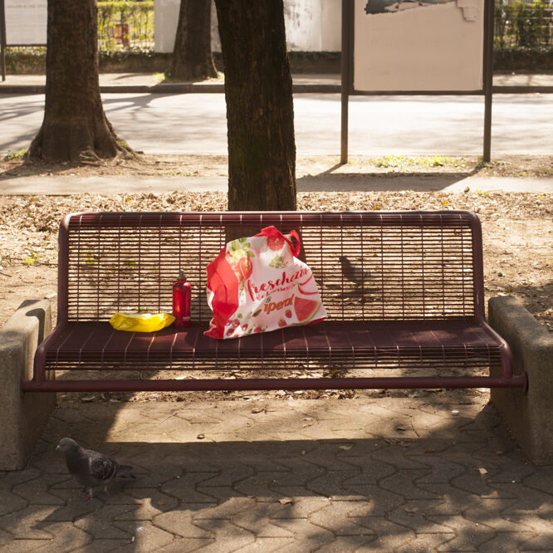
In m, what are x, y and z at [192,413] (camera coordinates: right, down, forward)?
(-0.43, 0.70, 4.95)

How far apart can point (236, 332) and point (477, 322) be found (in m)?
1.24

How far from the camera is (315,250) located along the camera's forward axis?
5.23 metres

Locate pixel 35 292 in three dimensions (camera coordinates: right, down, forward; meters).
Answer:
(-1.72, 0.12, 6.98)

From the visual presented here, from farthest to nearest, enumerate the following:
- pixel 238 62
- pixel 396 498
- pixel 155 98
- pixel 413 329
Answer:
1. pixel 155 98
2. pixel 238 62
3. pixel 413 329
4. pixel 396 498

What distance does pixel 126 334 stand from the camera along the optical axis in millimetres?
4629

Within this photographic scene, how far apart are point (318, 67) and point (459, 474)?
24.8 metres

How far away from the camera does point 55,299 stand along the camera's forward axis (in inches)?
268

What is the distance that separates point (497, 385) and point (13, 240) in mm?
5381

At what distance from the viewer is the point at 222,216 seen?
5.02 metres

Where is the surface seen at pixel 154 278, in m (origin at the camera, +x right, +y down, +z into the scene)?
(-0.68, 0.01, 5.45)

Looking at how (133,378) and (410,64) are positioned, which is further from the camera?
(410,64)

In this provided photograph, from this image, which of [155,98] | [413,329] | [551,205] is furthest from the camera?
[155,98]

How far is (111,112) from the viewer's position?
1883 centimetres

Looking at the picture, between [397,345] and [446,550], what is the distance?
1087 mm

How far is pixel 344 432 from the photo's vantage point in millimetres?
4684

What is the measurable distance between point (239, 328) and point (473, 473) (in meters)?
1.23

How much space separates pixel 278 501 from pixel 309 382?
1.91 ft

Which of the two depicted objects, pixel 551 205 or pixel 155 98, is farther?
pixel 155 98

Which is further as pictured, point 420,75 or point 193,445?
point 420,75

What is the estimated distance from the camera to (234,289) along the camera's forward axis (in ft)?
15.0

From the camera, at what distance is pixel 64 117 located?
11883 mm

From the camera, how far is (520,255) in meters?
7.98
